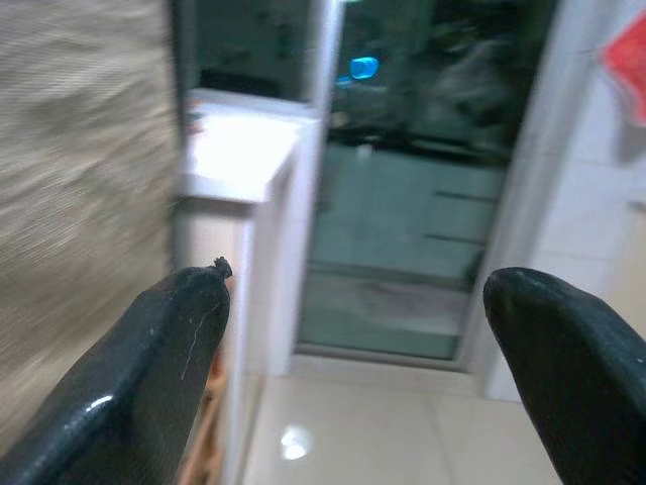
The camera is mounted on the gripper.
I need to know: is the spot at pixel (x=74, y=381) nearer the camera than the spot at pixel (x=605, y=70) is?
A: No B: Yes
Answer:
B: Yes
What's the camera depth reading for the spot at pixel (x=173, y=318)?
A: 1.7 cm B: 7.1 cm C: 4.4 cm D: 2.8 cm
Answer:
B: 7.1 cm
Tell me the distance between the camera and the spot at pixel (x=315, y=90).
A: 106.9 cm B: 224.5 cm C: 154.9 cm
Answer:
A: 106.9 cm
Looking at this photo, what's the depth of the spot at pixel (x=172, y=389)?
A: 6.5 cm B: 3.4 cm
Answer:
A: 6.5 cm
please estimate depth for the spot at pixel (x=626, y=221)
A: 97.9 cm B: 47.6 cm
Answer:
A: 97.9 cm
Check: the spot at pixel (x=611, y=86) nearer than 69 cm to camera?
A: Yes B: No
Answer:
B: No
